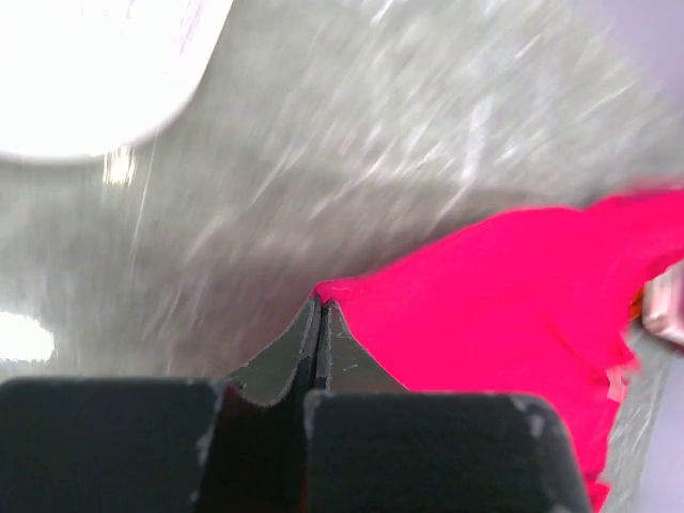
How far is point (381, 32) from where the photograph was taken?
35.3cm

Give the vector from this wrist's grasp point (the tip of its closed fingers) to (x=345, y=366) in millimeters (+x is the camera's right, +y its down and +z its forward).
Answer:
(7, 4, -63)

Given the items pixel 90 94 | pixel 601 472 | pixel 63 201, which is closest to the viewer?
pixel 90 94

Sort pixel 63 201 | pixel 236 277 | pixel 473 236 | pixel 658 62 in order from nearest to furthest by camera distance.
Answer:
pixel 63 201 < pixel 236 277 < pixel 473 236 < pixel 658 62

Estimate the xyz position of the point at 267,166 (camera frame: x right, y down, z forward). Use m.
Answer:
(-0.055, -0.070, 0.317)

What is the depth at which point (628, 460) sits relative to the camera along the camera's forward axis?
72.6 centimetres

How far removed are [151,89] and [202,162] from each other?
99 millimetres

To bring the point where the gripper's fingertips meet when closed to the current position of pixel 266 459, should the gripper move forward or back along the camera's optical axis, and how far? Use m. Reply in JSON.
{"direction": "back", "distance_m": 0.094}

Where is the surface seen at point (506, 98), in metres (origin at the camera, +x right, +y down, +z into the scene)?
(0.177, -0.172, 0.444)

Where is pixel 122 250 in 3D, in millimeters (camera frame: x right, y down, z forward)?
(-143, -6, 272)

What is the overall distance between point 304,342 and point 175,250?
0.714ft

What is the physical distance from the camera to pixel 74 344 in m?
0.265

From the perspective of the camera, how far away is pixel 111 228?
26.7 centimetres

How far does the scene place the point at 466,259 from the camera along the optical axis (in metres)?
0.434

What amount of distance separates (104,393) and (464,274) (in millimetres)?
428

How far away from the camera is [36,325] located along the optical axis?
0.830 feet

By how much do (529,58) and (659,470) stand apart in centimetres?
77.5

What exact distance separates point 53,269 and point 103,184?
60mm

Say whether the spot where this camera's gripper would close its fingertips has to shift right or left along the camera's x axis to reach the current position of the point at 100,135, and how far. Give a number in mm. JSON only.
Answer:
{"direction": "left", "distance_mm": 100}

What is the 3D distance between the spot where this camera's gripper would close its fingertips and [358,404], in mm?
117

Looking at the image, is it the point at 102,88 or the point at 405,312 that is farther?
the point at 405,312

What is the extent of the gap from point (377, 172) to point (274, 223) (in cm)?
10.8

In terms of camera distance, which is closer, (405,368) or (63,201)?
(63,201)

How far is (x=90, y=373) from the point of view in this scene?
27.2 cm

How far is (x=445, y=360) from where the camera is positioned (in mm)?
440

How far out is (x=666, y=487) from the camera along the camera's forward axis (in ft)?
2.450

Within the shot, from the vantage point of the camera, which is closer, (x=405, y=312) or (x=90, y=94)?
(x=90, y=94)
